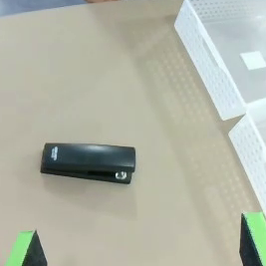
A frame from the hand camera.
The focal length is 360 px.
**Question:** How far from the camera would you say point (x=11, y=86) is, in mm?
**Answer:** 486mm

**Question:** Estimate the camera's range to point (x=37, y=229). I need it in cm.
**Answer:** 42.3cm

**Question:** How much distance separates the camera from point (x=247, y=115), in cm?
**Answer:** 49.7cm

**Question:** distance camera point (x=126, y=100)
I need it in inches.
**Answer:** 20.9in

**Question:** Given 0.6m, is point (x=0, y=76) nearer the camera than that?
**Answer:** yes

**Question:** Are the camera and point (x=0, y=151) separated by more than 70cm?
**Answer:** no

